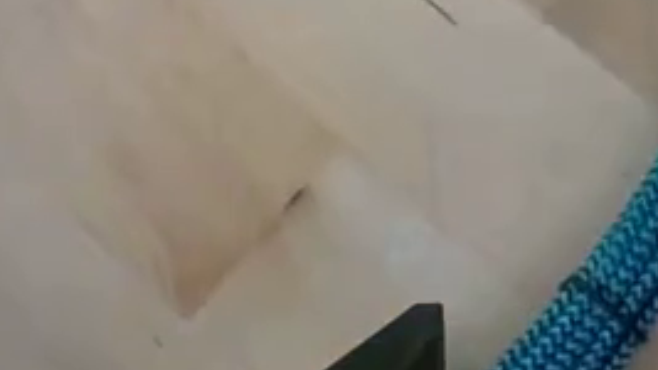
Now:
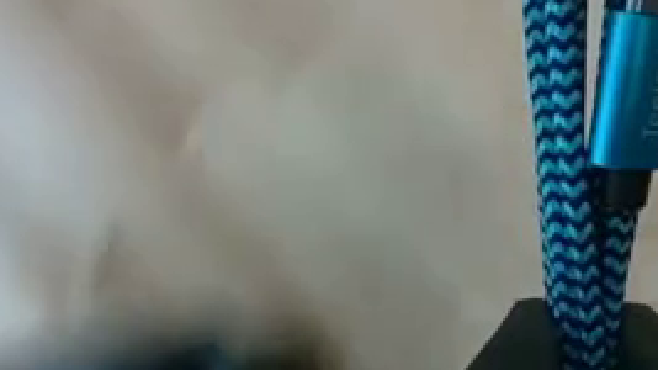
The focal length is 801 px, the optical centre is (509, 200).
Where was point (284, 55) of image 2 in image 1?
out of view
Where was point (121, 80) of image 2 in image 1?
out of view
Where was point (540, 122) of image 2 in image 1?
moved
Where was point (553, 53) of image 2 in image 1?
moved
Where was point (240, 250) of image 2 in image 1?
out of view
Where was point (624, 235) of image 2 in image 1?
on the gripper
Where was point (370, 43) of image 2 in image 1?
out of view
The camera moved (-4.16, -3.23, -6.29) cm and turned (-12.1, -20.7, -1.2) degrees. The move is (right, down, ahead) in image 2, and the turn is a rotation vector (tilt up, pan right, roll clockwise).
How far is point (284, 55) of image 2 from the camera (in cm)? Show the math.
Same point in image 1: out of view, so can't triangulate
Depth by eye ≈ 26.5 cm
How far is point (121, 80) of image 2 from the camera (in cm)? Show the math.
Same point in image 1: out of view, so can't triangulate
Depth by eye ≈ 28.9 cm
